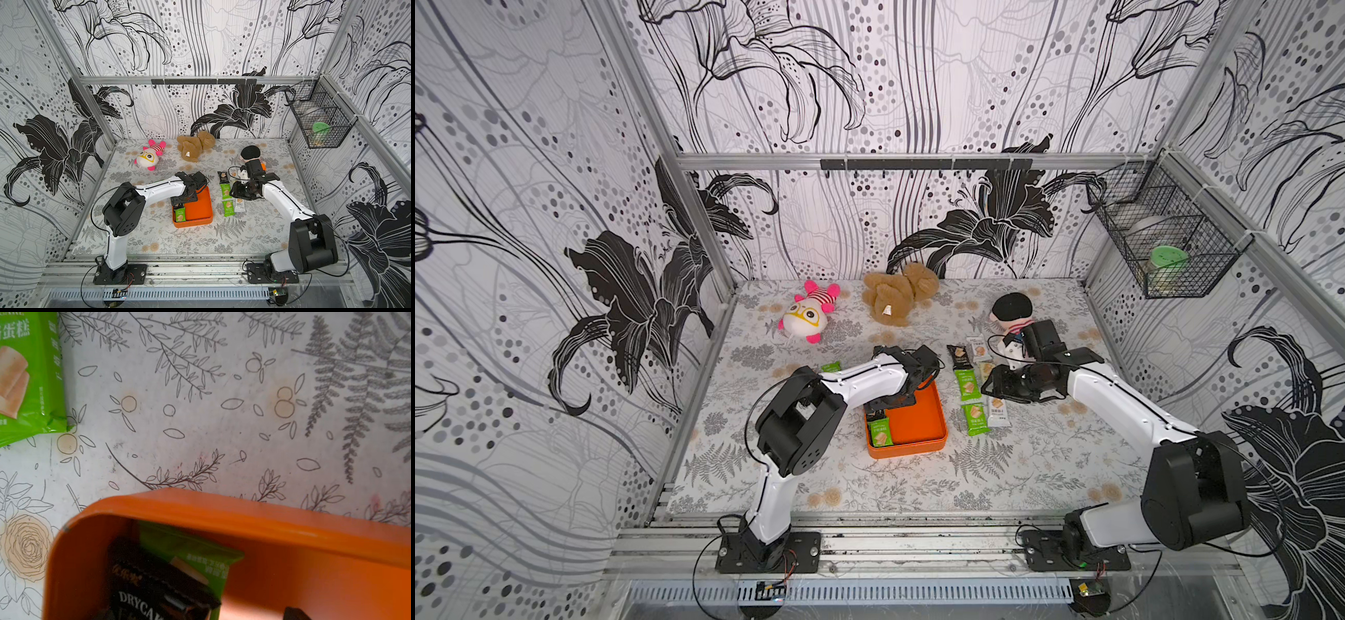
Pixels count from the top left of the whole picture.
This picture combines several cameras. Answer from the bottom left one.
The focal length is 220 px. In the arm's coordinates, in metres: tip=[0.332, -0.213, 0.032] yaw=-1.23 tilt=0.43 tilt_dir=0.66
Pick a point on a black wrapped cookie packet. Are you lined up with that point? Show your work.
Black wrapped cookie packet: pixel (149, 601)
Spot straight below the gripper: (195, 618)
Gap right in the picture: about -0.016 m
Gap up in the picture: about 0.011 m
Picture right, in the arm's axes = (cos(yaw), sin(yaw)) = (cos(-1.23), sin(-1.23)) = (0.334, -0.942)
Picture up, in the arm's axes = (-sin(yaw), cos(yaw)) = (0.942, 0.334)
Move = gap right * picture right + gap up * picture up = -0.016 * (0.334, -0.942) + 0.011 * (0.942, 0.334) = (0.005, 0.019) m
Target = tip + move = (0.332, -0.213) + (0.005, 0.019) = (0.337, -0.194) m
Distance to move = sqrt(0.005^2 + 0.019^2) = 0.01965 m
Lined up (within 0.02 m)? 0.01965 < 0.02, so yes
